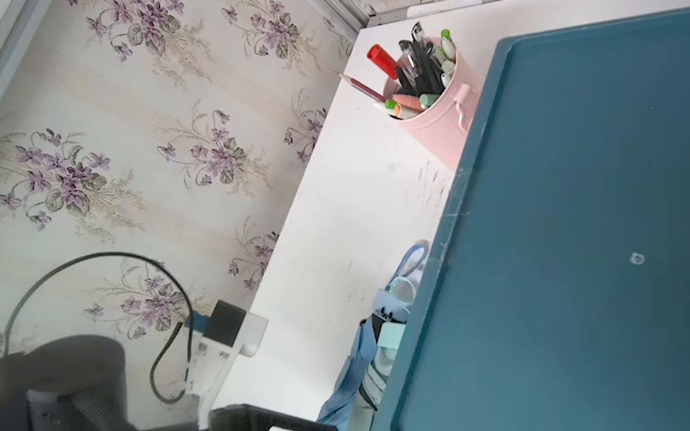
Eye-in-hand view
What's the depth to the surface at (687,404)?
The camera depth at the surface at (687,404) is 0.123m.
Find the distance between the surface at (272,4) and the camera.
The distance between the camera and the surface at (272,4) comes out to 0.748m.
What's the distance to the surface at (42,179) from the camera position?
The camera sees the surface at (42,179) at a depth of 0.599m.
